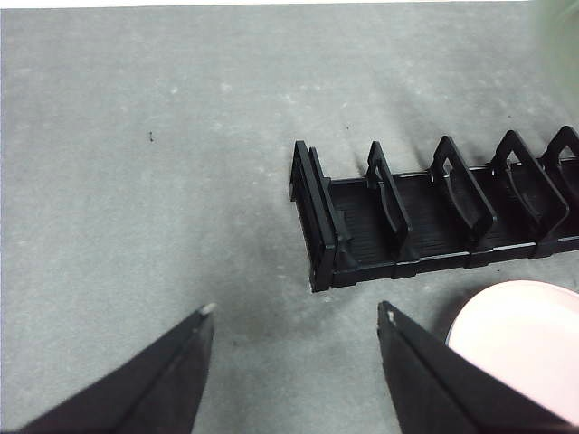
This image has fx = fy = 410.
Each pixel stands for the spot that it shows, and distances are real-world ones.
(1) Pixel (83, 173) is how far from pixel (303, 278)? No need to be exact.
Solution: 26 cm.
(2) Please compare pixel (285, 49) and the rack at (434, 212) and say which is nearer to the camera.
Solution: The rack at (434, 212).
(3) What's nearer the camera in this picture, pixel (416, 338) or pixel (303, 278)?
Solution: Pixel (416, 338).
